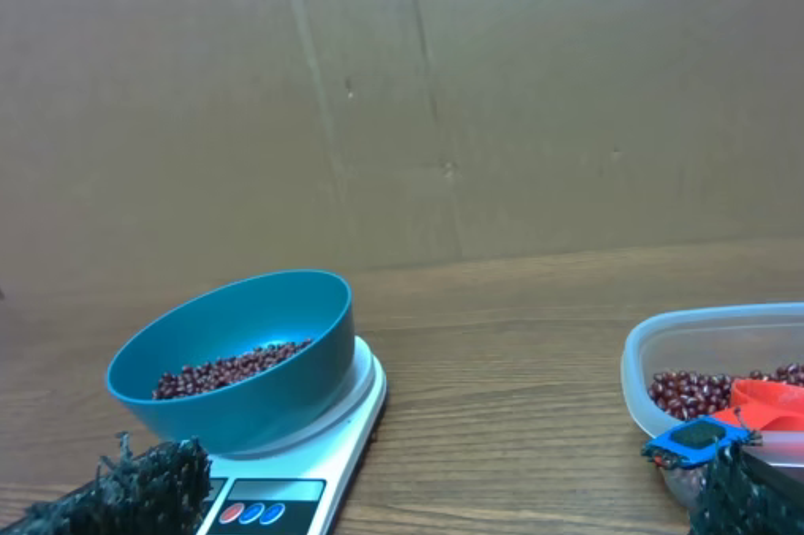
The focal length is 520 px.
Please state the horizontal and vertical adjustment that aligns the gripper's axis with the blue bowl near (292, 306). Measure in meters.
It's 0.143 m left and 0.128 m down in the gripper's frame.
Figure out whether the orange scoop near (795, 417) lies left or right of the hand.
I'm going with right.
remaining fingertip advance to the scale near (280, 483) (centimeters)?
17.2 cm more.
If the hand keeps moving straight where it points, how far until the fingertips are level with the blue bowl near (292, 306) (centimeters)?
31.6 cm in the pointing direction.
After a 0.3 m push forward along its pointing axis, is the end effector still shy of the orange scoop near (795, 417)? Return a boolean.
false
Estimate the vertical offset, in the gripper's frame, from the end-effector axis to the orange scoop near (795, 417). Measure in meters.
Move 0.087 m down.
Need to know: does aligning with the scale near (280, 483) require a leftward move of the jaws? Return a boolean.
true
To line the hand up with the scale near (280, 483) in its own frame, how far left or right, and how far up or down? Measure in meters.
To line the gripper up with the scale near (280, 483) in its own frame, it should move 0.115 m left and 0.182 m down.
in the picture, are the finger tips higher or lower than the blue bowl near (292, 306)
The finger tips are lower in the picture.
